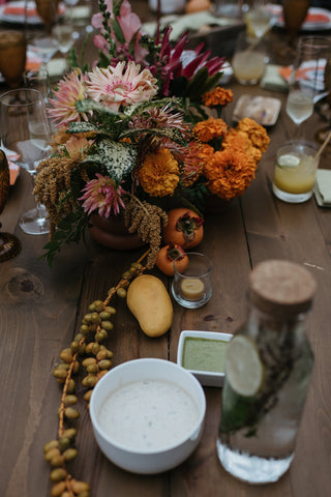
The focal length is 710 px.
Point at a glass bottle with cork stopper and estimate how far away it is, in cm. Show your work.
Pixel: (267, 374)
Edges: (250, 481), (286, 262)
Span in pixels = √((286 - 250)² + (481 - 262)²) = 222 px
True span ≈ 21.0 cm
Depth = focal length × true span / span in pixels = 710 × 21.0 / 222 = 67.2 cm
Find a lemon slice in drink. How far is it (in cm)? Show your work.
Pixel: (244, 367)
Edges: (239, 334), (248, 396)
Span in pixels = √((248 - 239)² + (396 - 334)²) = 63 px
True span ≈ 5.9 cm
Depth = focal length × true span / span in pixels = 710 × 5.9 / 63 = 66.5 cm
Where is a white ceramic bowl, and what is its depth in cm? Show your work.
Pixel: (156, 455)
Edges: (147, 358), (148, 473)
Span in pixels = √((148 - 147)² + (473 - 358)²) = 115 px
True span ≈ 12.2 cm
Depth = focal length × true span / span in pixels = 710 × 12.2 / 115 = 75.3 cm
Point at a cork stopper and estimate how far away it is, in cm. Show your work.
Pixel: (281, 288)
Edges: (249, 281), (313, 295)
Span in pixels = √((313 - 249)² + (295 - 281)²) = 66 px
True span ≈ 5.9 cm
Depth = focal length × true span / span in pixels = 710 × 5.9 / 66 = 63.5 cm
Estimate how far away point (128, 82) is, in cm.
94.2
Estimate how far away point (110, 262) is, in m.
1.070
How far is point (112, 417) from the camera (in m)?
0.761
